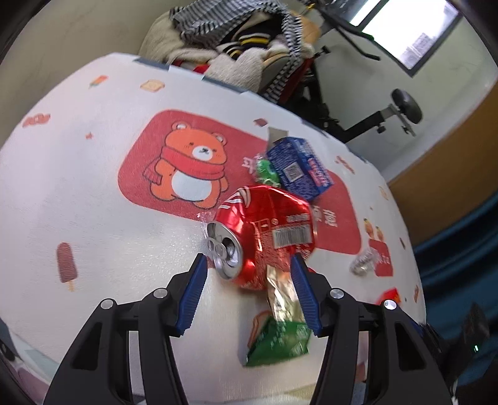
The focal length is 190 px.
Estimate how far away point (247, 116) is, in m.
0.332
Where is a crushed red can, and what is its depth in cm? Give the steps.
Location: (261, 230)
Edge pixels: (218, 271), (300, 198)
Size in pixels = sqrt((300 - 218)**2 + (271 - 198)**2) = 110 px
True size ~ 10.0 cm
Depth = focal length * true size / size in pixels = 190 * 10.0 / 110 = 17.3 cm
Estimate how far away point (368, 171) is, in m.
0.503
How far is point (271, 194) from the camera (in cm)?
17.3
